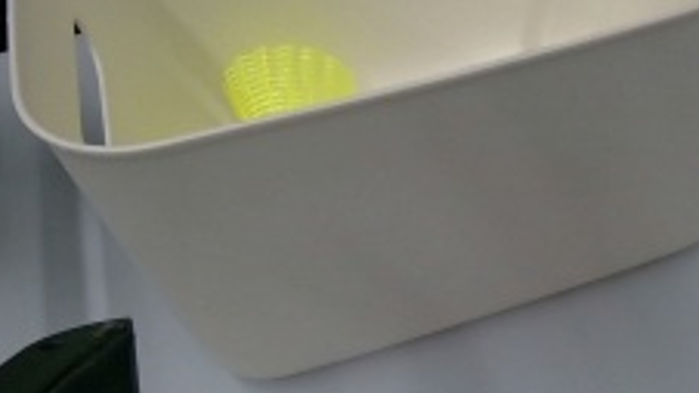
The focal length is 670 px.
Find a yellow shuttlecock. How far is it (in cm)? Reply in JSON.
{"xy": [279, 78], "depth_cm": 31.0}
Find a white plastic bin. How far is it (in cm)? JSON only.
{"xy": [539, 146], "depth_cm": 20.1}
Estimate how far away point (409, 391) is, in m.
0.279
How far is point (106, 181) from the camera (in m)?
0.165
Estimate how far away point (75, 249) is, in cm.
33.0
